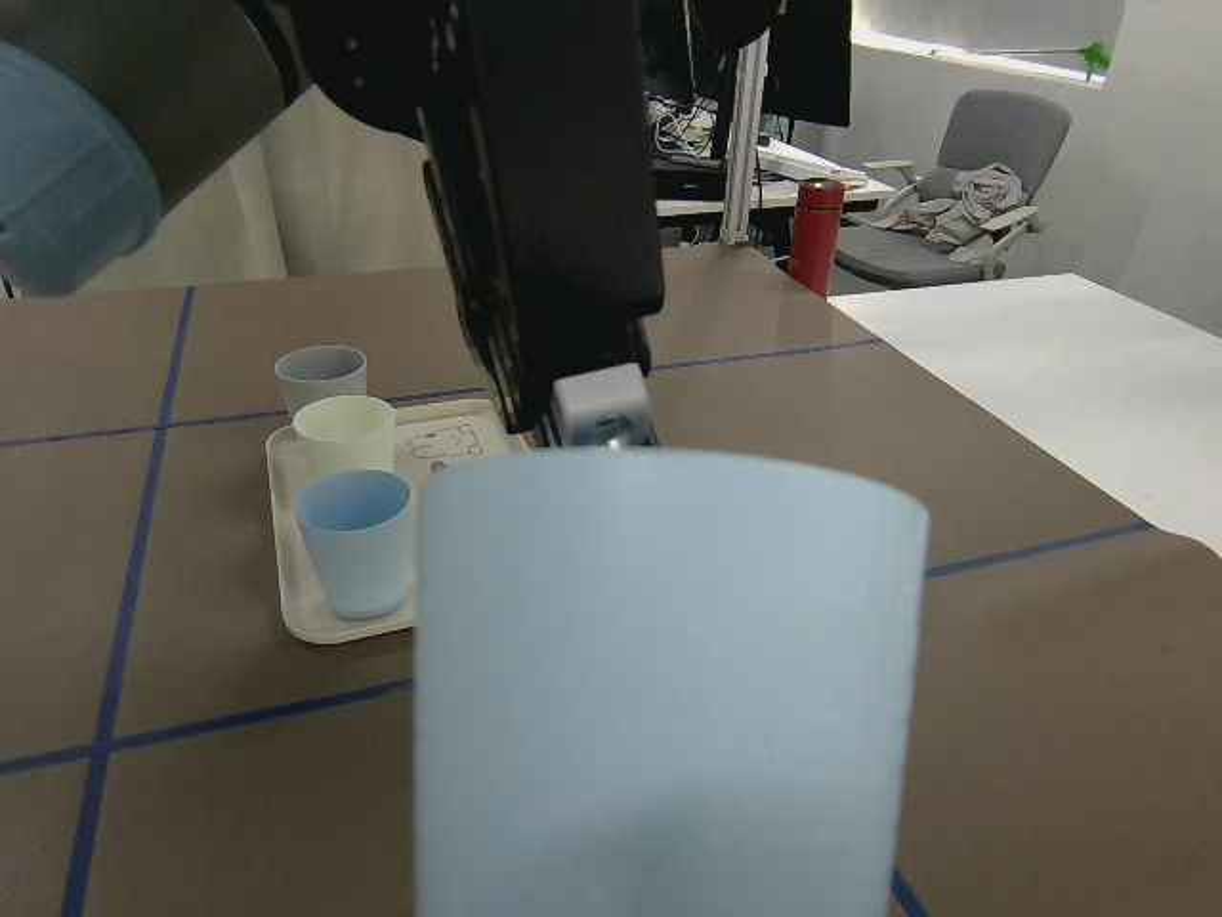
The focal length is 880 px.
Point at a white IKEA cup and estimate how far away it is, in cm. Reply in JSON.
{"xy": [346, 430], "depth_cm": 71.3}
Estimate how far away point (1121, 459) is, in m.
1.04
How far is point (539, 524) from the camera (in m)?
0.12
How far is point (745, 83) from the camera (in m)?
1.23
